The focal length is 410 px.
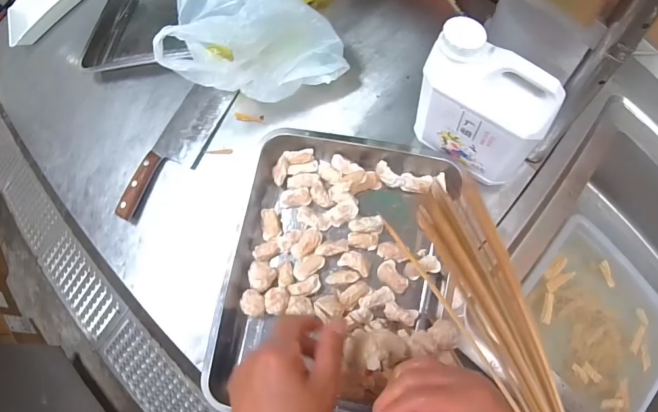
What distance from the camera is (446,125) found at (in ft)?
1.588

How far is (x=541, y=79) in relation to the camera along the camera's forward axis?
1.173ft

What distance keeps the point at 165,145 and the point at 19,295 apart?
173.0 cm

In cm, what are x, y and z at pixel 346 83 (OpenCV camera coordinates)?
(2.9, -20.5, 66.0)

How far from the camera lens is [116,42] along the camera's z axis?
0.754m

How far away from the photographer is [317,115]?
0.631 m

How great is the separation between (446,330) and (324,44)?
0.427 metres

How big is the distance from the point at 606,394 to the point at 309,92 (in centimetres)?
78.1

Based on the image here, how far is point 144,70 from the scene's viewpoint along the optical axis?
0.711 metres

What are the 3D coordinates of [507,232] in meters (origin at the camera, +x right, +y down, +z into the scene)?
(0.258, 0.032, 0.547)

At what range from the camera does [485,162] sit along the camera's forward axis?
499mm

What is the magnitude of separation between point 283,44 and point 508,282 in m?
0.453

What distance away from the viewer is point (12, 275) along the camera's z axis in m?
1.668

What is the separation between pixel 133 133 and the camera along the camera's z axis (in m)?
0.682

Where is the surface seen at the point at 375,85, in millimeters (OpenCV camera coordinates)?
(74, -195, 631)

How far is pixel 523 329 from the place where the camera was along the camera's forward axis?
0.831 feet
